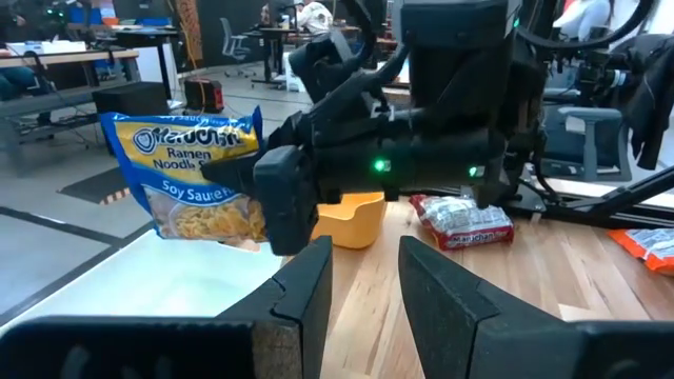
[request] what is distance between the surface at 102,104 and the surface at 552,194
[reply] 3.33 m
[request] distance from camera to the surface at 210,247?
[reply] 0.36 m
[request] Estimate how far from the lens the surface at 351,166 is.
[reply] 0.22 m
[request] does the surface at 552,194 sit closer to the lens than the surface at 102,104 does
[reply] yep
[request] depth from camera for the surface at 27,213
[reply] 2.11 m
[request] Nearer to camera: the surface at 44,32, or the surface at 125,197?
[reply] the surface at 125,197
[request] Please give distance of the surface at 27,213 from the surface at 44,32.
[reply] 1.83 m
